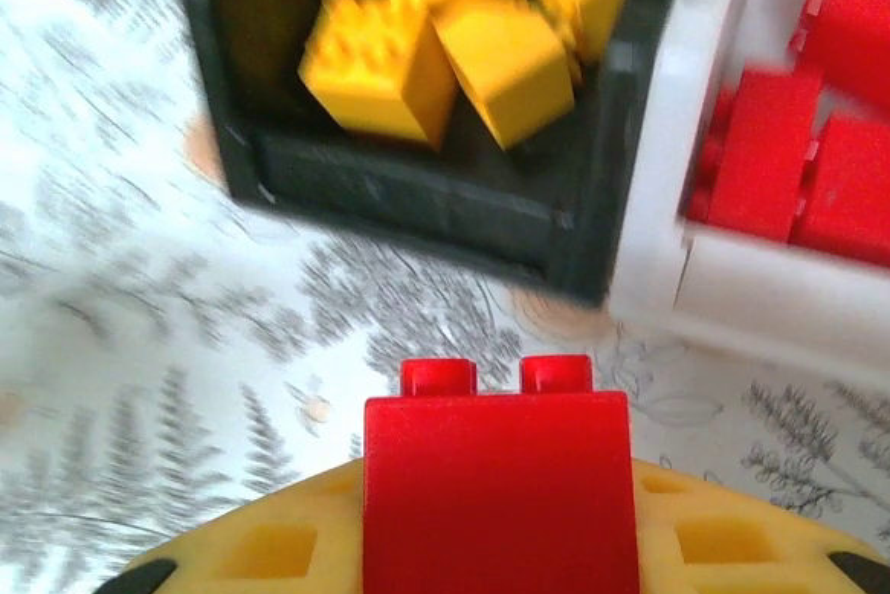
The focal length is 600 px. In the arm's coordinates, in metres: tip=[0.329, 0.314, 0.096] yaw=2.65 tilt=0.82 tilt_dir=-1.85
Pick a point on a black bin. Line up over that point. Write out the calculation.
Black bin: at (530, 216)
Going straight down, the gripper lands at: (500, 487)
Error right in the image ≈ 0.002 m
Error up in the image ≈ 0.061 m
Image right, in the arm's axes = (cos(yaw), sin(yaw)) = (cos(2.65), sin(2.65)) = (-0.882, 0.472)
Image up, in the arm's axes = (-sin(yaw), cos(yaw)) = (-0.472, -0.882)
Move = error right × image right + error up × image up = 0.002 × (-0.882, 0.472) + 0.061 × (-0.472, -0.882) = (-0.031, -0.053) m
Target = tip + move = (0.329, 0.314) + (-0.031, -0.053) = (0.298, 0.261) m
Length of the move = √((-0.031)² + (-0.053)²) = 0.061 m
Already lined up (within 0.02 m)? 0.061 ≥ 0.02, so no
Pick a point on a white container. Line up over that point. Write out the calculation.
White container: at (857, 322)
Going straight down, the gripper lands at: (500, 487)
Error right in the image ≈ 0.071 m
Error up in the image ≈ 0.031 m
Image right, in the arm's axes = (cos(yaw), sin(yaw)) = (cos(2.65), sin(2.65)) = (-0.882, 0.472)
Image up, in the arm's axes = (-sin(yaw), cos(yaw)) = (-0.472, -0.882)
Move = error right × image right + error up × image up = 0.071 × (-0.882, 0.472) + 0.031 × (-0.472, -0.882) = (-0.077, 0.006) m
Target = tip + move = (0.329, 0.314) + (-0.077, 0.006) = (0.252, 0.320) m
Length of the move = √((-0.077)² + 0.006²) = 0.077 m
Already lined up (within 0.02 m)? 0.077 ≥ 0.02, so no
